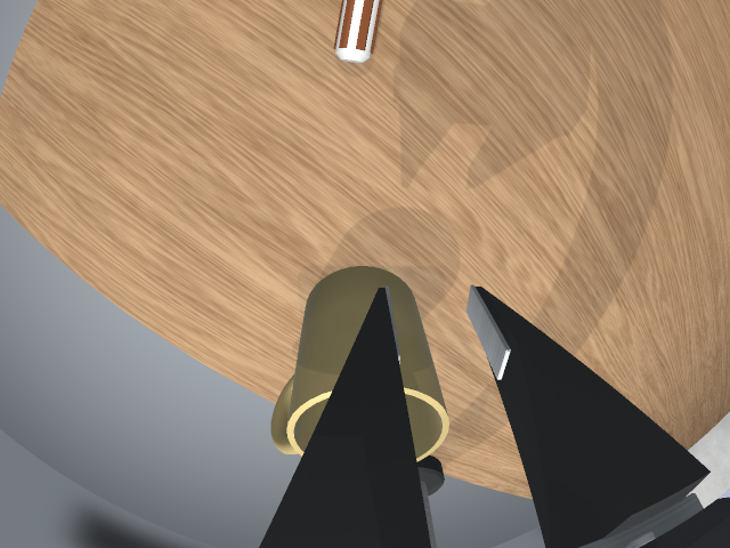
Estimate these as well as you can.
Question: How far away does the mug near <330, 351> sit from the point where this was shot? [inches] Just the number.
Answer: 5.6

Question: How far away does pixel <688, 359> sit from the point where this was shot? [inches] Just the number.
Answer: 11.1

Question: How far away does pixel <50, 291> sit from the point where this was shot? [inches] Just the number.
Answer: 45.2

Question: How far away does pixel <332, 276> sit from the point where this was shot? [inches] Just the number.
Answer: 7.7

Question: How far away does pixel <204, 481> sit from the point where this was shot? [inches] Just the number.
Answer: 77.1

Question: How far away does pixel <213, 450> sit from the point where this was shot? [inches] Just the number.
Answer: 68.1

